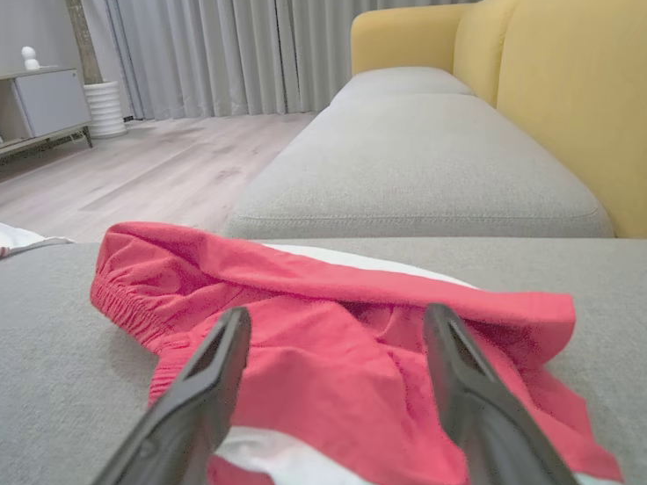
Question: The spot at (287, 372) or the spot at (439, 30), which one's closer?
Answer: spot at (287, 372)

Question: Work out how far the spot at (512, 170) is from the camera's viewpoint. (Unit: m) Digits only.
Answer: 0.669

Question: What depth would a depth sensor at the camera report for the spot at (603, 298)? (Unit: m) Digits only.
Answer: 0.296

Question: Is the spot at (396, 306) or the spot at (137, 1) the nearer one?
Answer: spot at (396, 306)

Question: Checking: how far is the spot at (331, 9) from my camera right now? (Unit: m) Digits only.
Answer: 3.342

Question: what's the real distance the spot at (287, 372) to the spot at (603, 298)
(Unit: m) Digits only.
Answer: 0.250

Question: Next, the distance between the spot at (512, 170) and the spot at (439, 30). (Unit: m) Digits only.
Answer: 2.142

Question: Can you estimate how far the spot at (396, 306) is from the spot at (137, 1)? (Unit: m) Digits only.
Answer: 4.084

